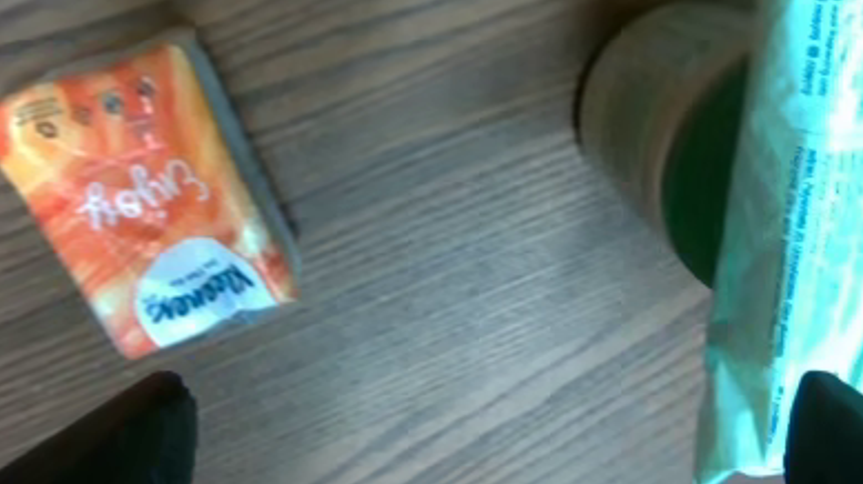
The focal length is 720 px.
the orange packet span = 7 centimeters
the orange packet camera distance = 17 centimeters
